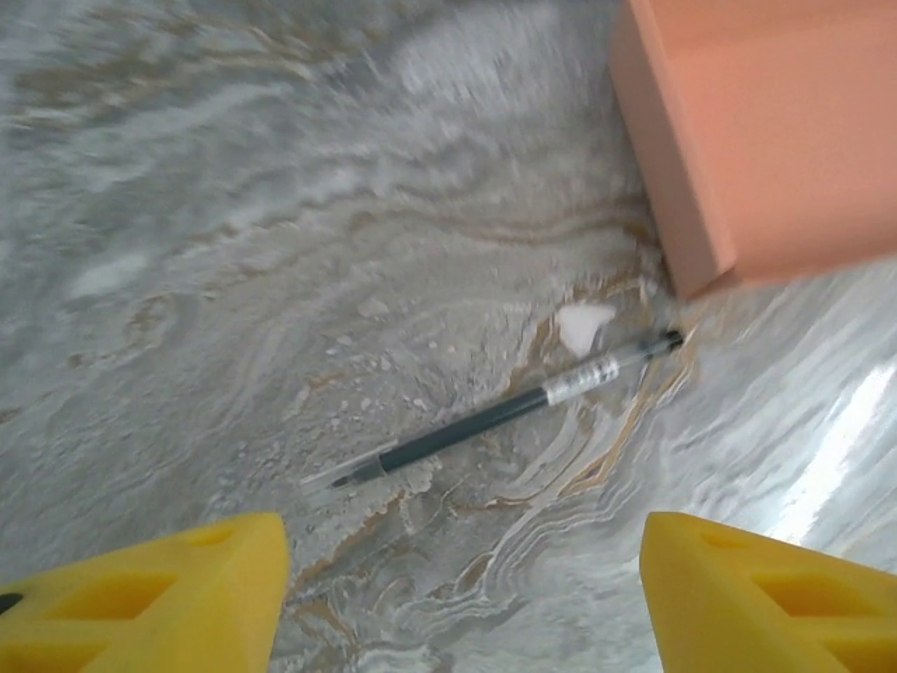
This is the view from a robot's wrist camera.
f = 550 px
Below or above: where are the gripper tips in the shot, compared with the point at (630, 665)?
above
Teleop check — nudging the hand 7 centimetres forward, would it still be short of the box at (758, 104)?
yes
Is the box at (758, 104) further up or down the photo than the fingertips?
up
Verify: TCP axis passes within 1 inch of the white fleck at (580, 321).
no
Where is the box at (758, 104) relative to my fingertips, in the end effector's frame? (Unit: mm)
right 114, up 62 and forward 160
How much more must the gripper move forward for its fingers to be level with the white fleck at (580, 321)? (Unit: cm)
11.4
